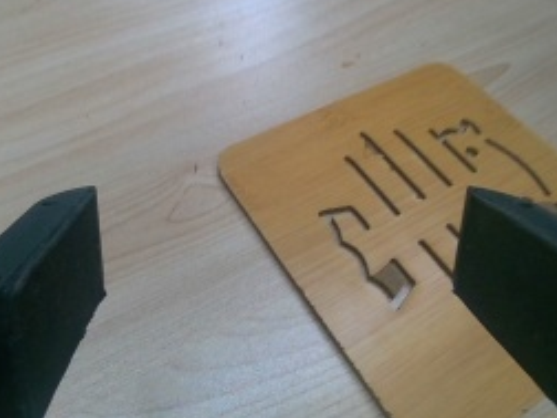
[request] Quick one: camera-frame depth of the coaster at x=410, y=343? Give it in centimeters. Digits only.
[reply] 17.4
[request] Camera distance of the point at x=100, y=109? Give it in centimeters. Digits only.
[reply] 21.5
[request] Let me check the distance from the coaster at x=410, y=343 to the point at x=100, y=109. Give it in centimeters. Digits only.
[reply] 16.4
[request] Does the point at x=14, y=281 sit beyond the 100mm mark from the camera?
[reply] No
